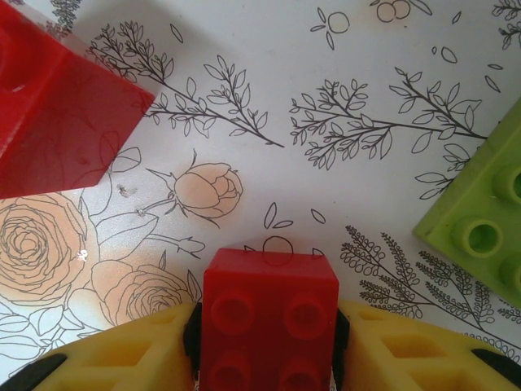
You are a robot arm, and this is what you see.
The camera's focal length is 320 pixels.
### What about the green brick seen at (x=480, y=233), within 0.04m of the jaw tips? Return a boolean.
False

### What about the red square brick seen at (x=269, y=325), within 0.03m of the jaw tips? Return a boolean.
True

